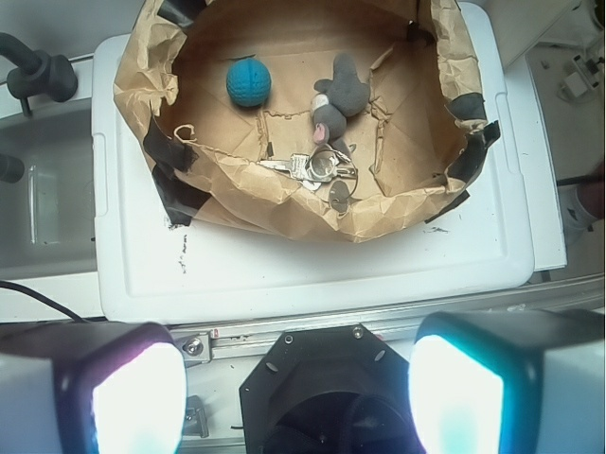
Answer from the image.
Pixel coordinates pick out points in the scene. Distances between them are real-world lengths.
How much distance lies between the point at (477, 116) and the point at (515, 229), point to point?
0.155 metres
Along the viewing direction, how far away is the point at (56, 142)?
0.310 metres
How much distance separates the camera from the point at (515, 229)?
0.287 metres
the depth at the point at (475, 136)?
0.189 metres
